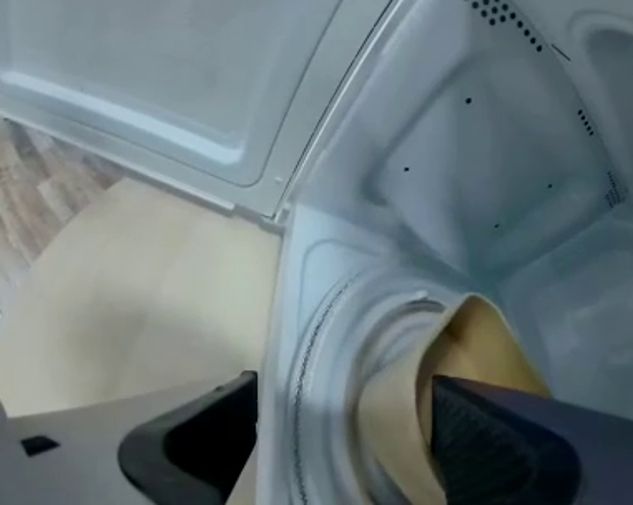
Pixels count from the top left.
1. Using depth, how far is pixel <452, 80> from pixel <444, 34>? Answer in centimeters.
Looks like 3.0 cm.
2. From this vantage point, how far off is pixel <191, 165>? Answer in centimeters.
17.4 cm or so.
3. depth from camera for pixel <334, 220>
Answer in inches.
7.7 in, roughly.
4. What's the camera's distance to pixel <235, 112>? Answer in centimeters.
Approximately 14.7 cm.
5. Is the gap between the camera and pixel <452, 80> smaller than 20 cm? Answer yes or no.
Yes
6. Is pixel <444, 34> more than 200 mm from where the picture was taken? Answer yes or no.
No
